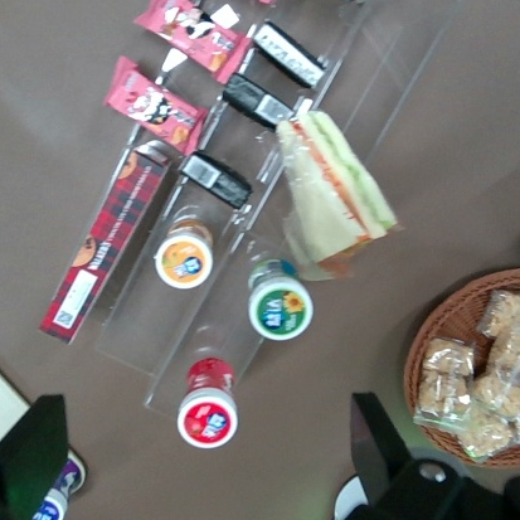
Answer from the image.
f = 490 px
How far away is the green-lid cup located at (278, 310) from the hand's fingertips, in millimeters? 273 millimeters
The red-lid cup located at (209, 412) sideways from the fingers: how far, in millimeters? left: 23 millimeters
Quick check: fingertips to the red-lid cup located at (209, 412), along the approach axis, how far, in millimeters? 276 millimeters
If the gripper were to line up with the orange-lid cup located at (185, 258), would it shift left or right? left
In the gripper frame, how far must I translate up or down so I'm aligned with the sandwich located at (339, 193), in millimeters? up: 52 millimeters
